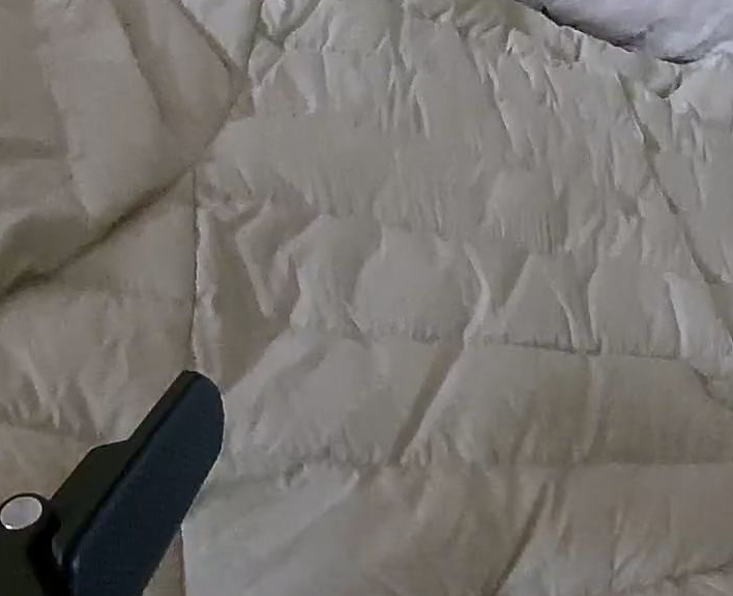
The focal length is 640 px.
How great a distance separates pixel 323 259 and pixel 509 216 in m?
0.081

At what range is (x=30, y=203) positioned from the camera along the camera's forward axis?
0.171 m

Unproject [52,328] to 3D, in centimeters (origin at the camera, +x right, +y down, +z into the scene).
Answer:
(-8.9, 1.2, 16.5)

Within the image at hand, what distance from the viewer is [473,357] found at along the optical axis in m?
0.200

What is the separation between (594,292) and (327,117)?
0.124 m

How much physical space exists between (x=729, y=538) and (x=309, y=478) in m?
0.136

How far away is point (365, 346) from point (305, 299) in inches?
0.93

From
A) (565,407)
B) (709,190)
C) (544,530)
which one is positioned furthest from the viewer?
(709,190)

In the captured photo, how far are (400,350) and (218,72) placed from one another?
13.2 cm

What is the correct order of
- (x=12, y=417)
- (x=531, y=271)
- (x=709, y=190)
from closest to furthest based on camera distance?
(x=12, y=417) < (x=531, y=271) < (x=709, y=190)

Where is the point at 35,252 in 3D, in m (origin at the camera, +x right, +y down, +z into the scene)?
(-0.098, -0.009, 0.169)

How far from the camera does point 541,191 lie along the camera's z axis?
0.257m

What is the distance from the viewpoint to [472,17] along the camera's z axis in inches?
12.03

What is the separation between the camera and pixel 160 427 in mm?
96

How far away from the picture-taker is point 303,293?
0.198 metres

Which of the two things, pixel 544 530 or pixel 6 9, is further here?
pixel 6 9

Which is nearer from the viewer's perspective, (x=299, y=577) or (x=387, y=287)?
(x=299, y=577)

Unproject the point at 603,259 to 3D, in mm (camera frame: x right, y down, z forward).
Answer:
(96, -14, 246)

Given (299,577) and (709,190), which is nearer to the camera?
(299,577)

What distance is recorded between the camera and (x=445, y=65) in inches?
11.08

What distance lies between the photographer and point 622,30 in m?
0.366

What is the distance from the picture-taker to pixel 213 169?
21.2 centimetres

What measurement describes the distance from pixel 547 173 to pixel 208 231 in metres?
0.149
